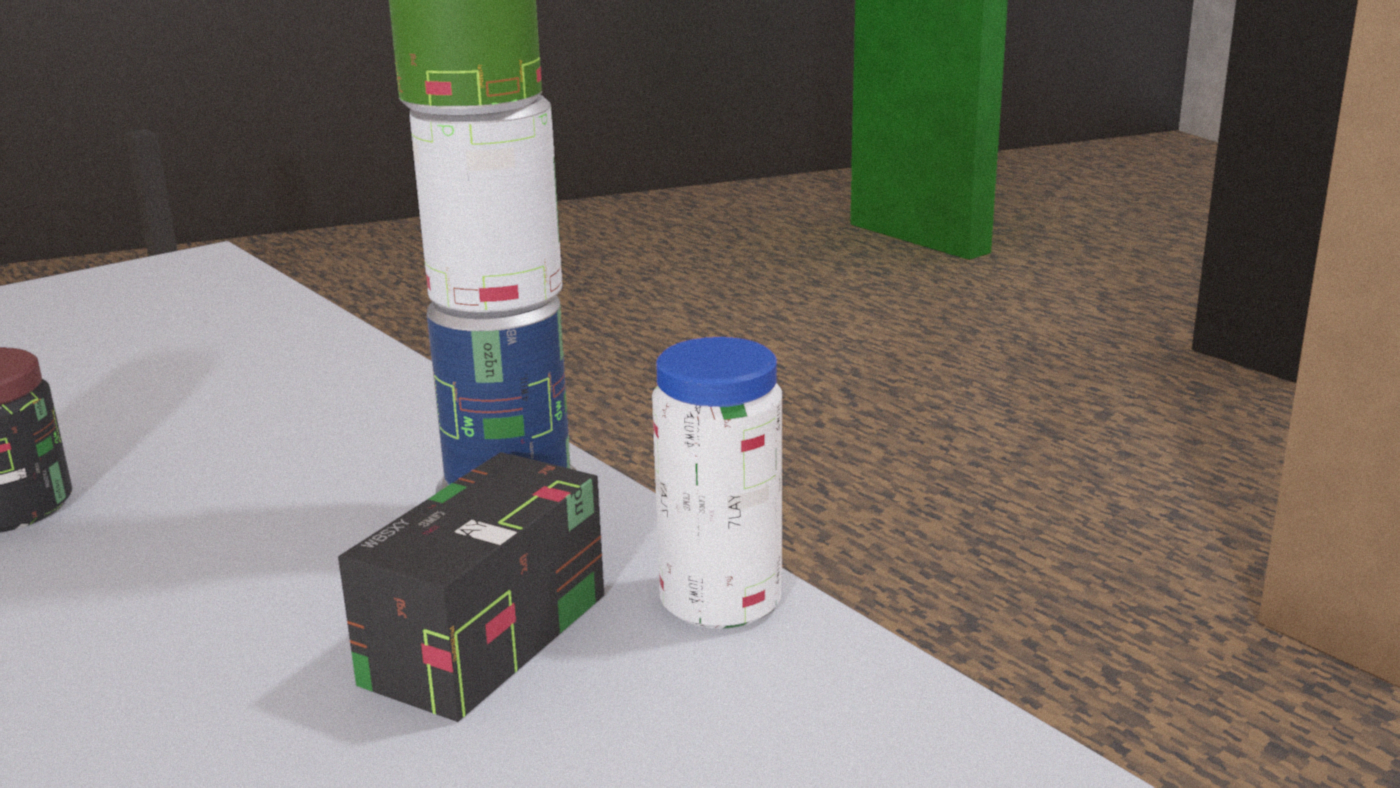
For the spot at x=1006, y=111 versus the can at pixel x=488, y=209, closer to the camera is the can at pixel x=488, y=209.
Between the jar at pixel x=718, y=480 and the spot at x=430, y=423, the one lying at greater depth is the spot at x=430, y=423.
The extra depth of the spot at x=1046, y=674 over the box at pixel x=472, y=583 is 131.7 centimeters.
The scene depth at the spot at x=1355, y=331 is 182.6 centimeters.
Straight-line distance, the spot at x=68, y=686 to the jar at pixel x=718, y=480: 33.9 centimeters.
In camera coordinates, the spot at x=1043, y=727 has a depth of 64.0 centimeters.
